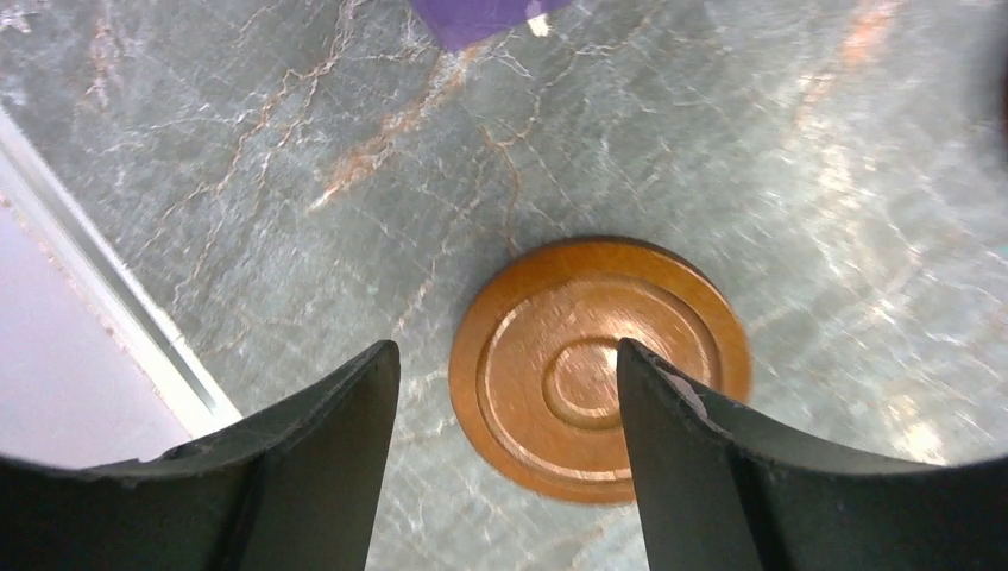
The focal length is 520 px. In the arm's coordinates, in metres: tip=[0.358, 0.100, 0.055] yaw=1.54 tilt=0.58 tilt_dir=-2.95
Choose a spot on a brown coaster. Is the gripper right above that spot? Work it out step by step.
Brown coaster: pixel (593, 292)
Where the gripper would land: (520, 307)
Error right in the picture ≈ 0.026 m
Error up in the picture ≈ 0.006 m
Picture right, in the arm's axes = (cos(yaw), sin(yaw)) = (cos(1.54), sin(1.54)) = (0.031, 1.000)
Picture up, in the arm's axes = (-sin(yaw), cos(yaw)) = (-1.000, 0.031)
Move = error right × picture right + error up × picture up = 0.026 × (0.031, 1.000) + 0.006 × (-1.000, 0.031) = (-0.005, 0.026) m
New position = tip + move = (0.358, 0.100) + (-0.005, 0.026) = (0.353, 0.126) m
Length of the move = √((-0.005)² + 0.026²) = 0.026 m
Lined up (within 0.02 m)? 0.026 ≥ 0.02, so no
